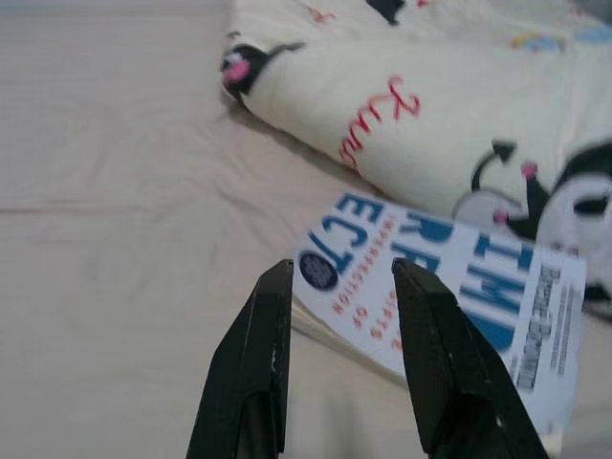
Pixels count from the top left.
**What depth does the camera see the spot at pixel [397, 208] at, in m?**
I'd say 0.344 m.

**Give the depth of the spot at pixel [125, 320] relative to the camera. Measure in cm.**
Roughly 28.7 cm from the viewpoint.

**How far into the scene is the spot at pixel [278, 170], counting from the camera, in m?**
It's 0.412 m away.

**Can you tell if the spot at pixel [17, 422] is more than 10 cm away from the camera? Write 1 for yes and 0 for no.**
1

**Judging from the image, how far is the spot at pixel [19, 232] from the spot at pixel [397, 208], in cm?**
Approximately 34.0 cm.

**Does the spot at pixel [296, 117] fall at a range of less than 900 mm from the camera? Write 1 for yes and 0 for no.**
1

